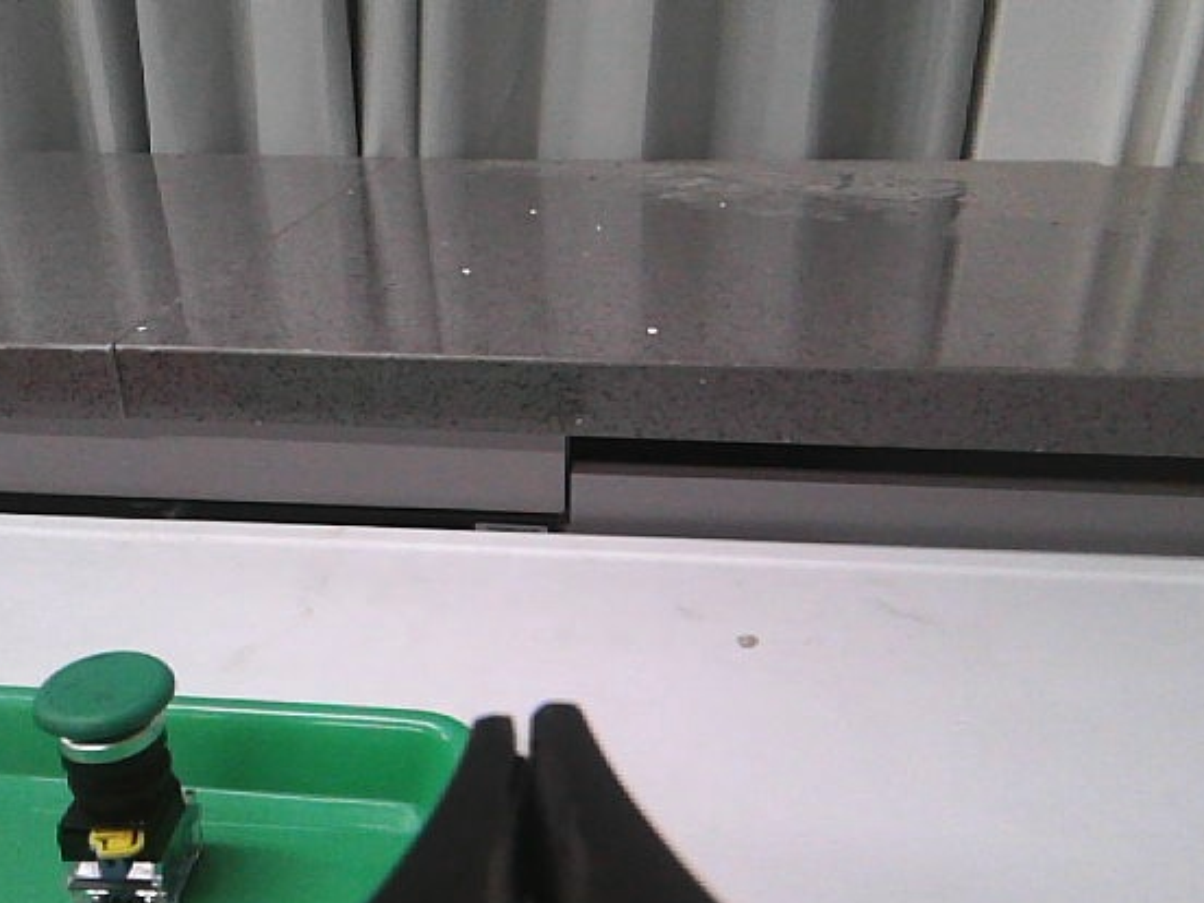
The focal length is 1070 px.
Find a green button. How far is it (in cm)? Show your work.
Pixel: (103, 696)
Edge pixels: (35, 697), (169, 697)
Apparent size = 169 - 35 = 134 px
True size ≈ 3.6 cm
Depth = focal length · true size / apparent size = 1070 · 3.6 / 134 = 28.7 cm
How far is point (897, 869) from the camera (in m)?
0.35
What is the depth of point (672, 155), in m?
1.10
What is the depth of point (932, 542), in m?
0.55
